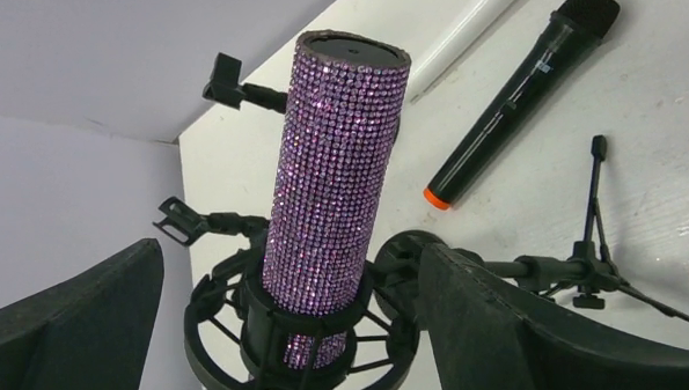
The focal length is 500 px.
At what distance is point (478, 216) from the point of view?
53.2 centimetres

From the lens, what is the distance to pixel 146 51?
0.748m

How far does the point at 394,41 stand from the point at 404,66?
0.509 m

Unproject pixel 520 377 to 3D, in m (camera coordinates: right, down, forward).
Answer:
(0.029, 0.030, 0.086)

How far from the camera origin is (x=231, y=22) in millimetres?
733

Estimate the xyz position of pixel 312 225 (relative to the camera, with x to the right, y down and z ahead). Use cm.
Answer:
(-1.1, 1.0, 17.1)

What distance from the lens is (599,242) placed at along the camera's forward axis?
1.482ft

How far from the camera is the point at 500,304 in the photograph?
97 mm

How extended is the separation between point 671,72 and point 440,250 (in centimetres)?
39.4

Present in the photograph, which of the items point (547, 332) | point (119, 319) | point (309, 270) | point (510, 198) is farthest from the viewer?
point (510, 198)

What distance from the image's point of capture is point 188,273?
3.146 feet

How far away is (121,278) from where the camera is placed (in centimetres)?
11.0

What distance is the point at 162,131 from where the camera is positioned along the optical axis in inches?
38.58

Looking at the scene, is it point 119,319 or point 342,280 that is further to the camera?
point 342,280

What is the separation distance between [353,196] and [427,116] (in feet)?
1.447

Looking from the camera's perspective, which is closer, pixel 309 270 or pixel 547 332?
pixel 547 332

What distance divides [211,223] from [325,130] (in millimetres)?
404

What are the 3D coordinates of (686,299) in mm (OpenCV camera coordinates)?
(260, 79, 405)

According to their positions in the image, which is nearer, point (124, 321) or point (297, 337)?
point (124, 321)

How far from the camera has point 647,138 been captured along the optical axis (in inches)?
17.10

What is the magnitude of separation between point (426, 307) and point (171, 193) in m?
0.937

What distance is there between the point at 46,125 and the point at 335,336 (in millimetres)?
870

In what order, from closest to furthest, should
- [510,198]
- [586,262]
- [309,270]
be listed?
[309,270], [586,262], [510,198]
